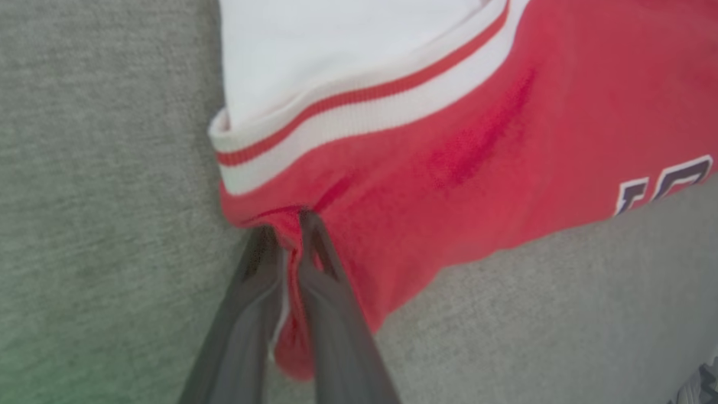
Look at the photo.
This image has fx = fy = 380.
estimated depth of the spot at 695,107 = 188 mm
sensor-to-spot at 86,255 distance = 72 mm
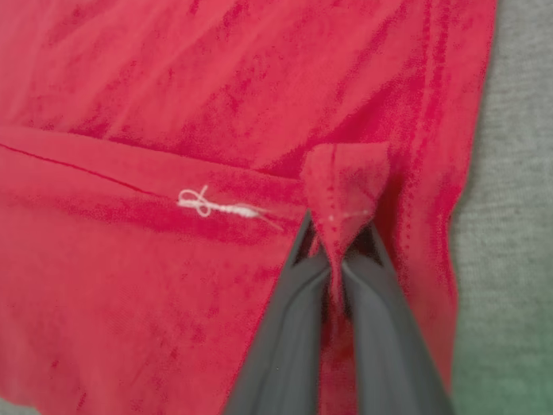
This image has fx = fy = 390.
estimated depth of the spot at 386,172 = 92 mm
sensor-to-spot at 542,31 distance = 88 mm
